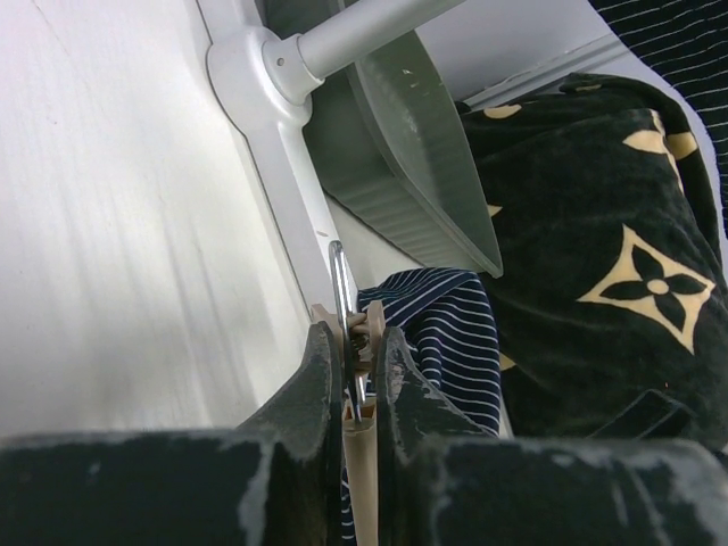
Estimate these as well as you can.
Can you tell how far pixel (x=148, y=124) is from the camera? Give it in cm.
around 19.7 cm
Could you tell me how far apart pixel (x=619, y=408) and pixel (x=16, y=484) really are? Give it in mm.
around 617 mm
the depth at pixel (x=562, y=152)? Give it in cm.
around 58.8 cm
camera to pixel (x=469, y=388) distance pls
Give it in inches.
around 10.0 in
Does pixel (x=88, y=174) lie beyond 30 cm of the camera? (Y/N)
N
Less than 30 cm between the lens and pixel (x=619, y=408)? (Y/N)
N
